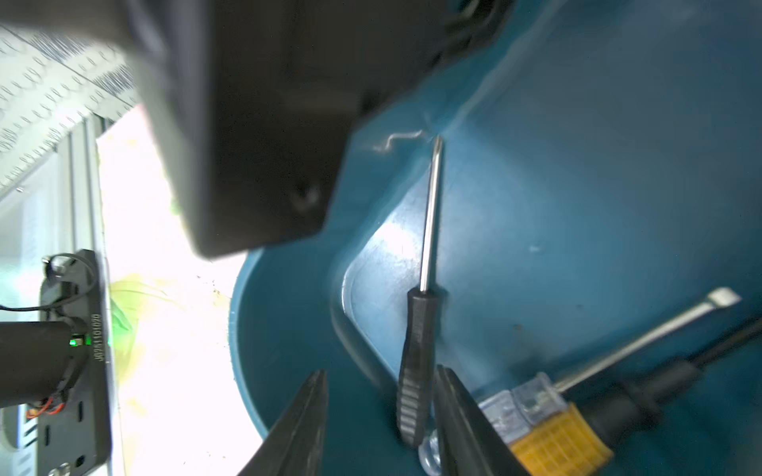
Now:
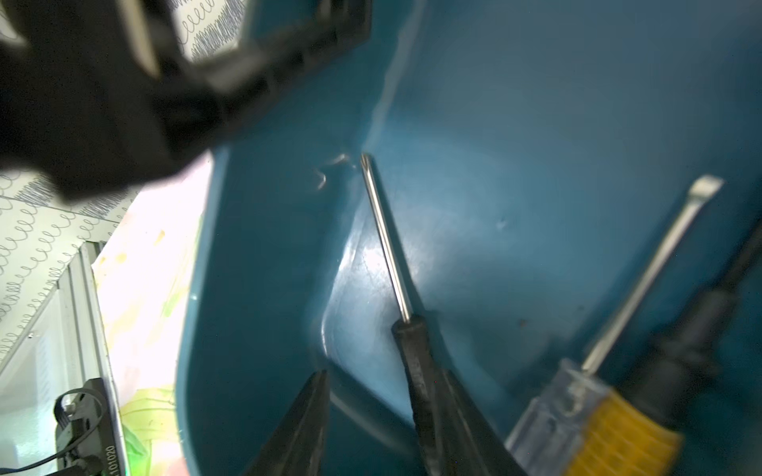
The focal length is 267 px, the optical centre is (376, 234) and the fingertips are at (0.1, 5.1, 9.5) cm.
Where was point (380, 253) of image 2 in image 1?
[418, 231]
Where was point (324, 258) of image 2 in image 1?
[368, 218]
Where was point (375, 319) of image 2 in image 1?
[394, 283]
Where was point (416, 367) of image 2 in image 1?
[418, 329]
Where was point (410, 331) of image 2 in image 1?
[423, 300]
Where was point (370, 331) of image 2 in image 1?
[386, 291]
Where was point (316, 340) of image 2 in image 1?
[337, 283]
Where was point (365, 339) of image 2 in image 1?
[379, 296]
